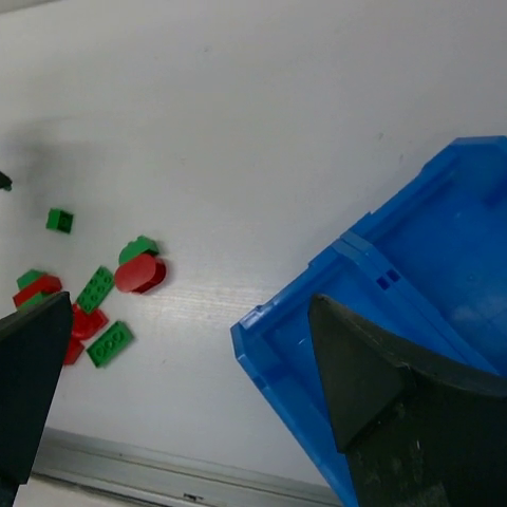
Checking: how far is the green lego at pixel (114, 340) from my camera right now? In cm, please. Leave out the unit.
55.0
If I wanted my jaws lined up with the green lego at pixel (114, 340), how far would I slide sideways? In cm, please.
11.5 to the left
